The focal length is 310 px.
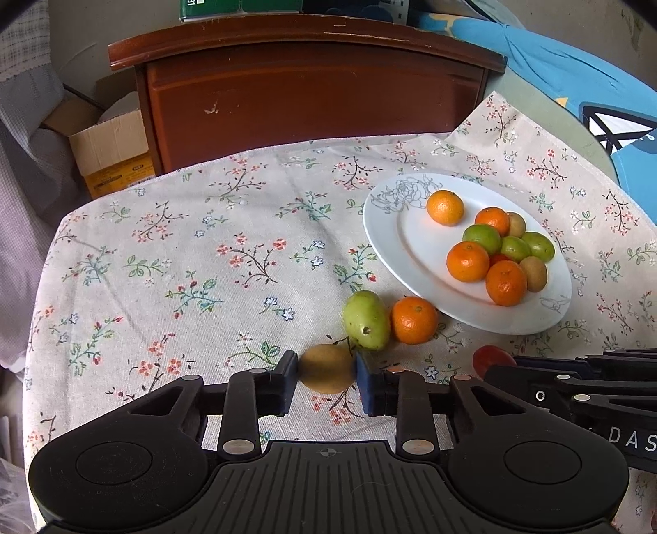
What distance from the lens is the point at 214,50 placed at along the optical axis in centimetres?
20.7

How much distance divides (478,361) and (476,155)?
1.104 ft

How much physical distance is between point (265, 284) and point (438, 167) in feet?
0.875

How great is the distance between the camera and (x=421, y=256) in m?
0.227

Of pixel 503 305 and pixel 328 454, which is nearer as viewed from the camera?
pixel 328 454

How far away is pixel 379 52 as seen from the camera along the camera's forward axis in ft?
0.863

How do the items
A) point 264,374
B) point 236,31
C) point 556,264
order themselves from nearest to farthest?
point 264,374
point 236,31
point 556,264

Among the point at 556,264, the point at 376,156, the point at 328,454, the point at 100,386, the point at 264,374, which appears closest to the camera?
the point at 328,454

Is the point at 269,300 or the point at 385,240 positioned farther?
the point at 385,240

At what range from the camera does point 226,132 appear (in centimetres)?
28.1

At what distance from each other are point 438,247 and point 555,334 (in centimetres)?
12.2

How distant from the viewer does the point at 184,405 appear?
0.076 meters

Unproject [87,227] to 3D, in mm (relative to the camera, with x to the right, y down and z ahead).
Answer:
(-236, -55, 227)

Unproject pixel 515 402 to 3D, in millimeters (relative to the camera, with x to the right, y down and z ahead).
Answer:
(53, 34, 72)

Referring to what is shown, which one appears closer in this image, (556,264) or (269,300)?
(269,300)

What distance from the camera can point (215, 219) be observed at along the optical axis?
247mm

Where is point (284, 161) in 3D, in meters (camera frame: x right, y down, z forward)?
(-0.047, -0.128, 0.301)

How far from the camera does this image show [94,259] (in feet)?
0.678

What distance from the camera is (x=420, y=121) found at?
0.360 m

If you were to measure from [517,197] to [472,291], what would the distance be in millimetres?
199

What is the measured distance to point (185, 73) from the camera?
0.701 feet

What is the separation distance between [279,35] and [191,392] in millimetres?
288

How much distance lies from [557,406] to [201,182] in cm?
32.8
